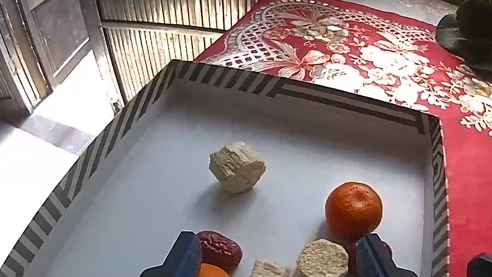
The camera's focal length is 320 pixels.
1. False or true: from the camera, it is false that the small orange fruit at (353,205) is right of the pale rough cut chunk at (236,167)? Return JSON.
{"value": "false"}
2. Is the claim 'the white tray at (163,188) is not on the right side of the photo' correct? Return JSON.
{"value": "yes"}
3. If the small orange fruit at (353,205) and the pale rough cut chunk exchange spots in this image, where does the small orange fruit at (353,205) sit relative to the pale rough cut chunk, right or left? Return JSON.
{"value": "left"}
